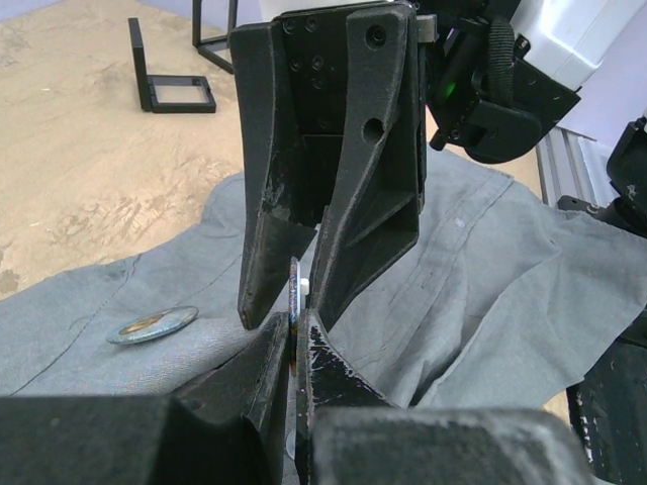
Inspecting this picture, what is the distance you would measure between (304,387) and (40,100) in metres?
0.493

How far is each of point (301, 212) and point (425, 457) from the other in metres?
0.172

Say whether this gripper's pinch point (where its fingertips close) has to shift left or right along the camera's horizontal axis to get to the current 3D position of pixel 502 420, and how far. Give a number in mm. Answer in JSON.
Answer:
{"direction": "right", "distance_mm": 23}

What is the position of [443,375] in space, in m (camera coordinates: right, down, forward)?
(0.080, 0.089, 0.290)

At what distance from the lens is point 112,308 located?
0.292 metres

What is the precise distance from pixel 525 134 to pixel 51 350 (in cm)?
32.1

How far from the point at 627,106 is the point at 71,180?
27.65 inches

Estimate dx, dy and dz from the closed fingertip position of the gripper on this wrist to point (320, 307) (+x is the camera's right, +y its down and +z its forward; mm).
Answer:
(8, -2, 12)

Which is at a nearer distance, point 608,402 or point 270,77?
point 270,77

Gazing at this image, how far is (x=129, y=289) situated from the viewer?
0.990 ft

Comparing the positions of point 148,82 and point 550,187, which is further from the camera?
point 550,187

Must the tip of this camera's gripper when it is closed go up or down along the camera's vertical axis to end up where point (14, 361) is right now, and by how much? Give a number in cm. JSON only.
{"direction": "down", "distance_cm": 4.6}

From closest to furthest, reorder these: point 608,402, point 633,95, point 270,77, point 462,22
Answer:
point 270,77
point 462,22
point 608,402
point 633,95

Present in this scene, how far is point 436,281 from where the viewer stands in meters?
0.371

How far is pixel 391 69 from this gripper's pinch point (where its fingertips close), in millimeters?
95

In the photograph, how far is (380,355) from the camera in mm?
309

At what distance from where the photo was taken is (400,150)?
0.183 meters

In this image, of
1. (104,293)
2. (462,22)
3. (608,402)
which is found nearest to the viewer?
(462,22)

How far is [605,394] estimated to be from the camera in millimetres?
333

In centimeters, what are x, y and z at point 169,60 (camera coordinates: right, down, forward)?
(-20.0, -23.6, 55.8)

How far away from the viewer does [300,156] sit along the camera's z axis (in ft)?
0.648

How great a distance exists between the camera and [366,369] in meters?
0.299

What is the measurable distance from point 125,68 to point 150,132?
0.139 m

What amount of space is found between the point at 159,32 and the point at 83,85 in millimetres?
182

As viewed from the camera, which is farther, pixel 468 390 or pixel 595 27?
pixel 468 390

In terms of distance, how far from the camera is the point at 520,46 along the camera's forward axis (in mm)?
239

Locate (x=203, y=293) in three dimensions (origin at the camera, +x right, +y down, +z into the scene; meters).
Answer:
(-0.087, 0.037, 0.314)
